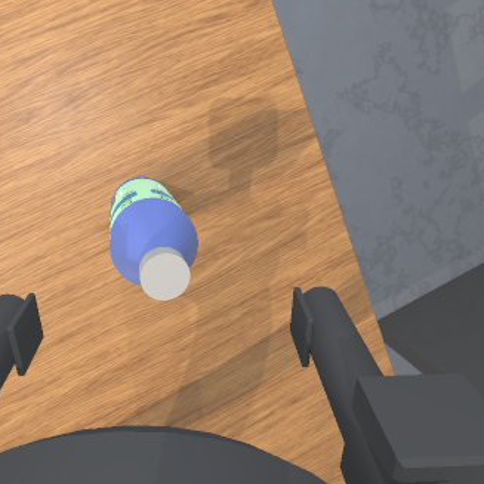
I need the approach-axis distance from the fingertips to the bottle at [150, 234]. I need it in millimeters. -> About 131mm, forward only.
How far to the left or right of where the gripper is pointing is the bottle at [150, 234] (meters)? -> About 0.020m to the left, I think.
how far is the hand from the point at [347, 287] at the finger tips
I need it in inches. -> Around 17.3in to the point at [347, 287].
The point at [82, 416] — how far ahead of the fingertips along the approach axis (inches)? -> 9.4in along the approach axis.
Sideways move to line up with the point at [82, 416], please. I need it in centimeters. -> That's 12.8cm to the left.
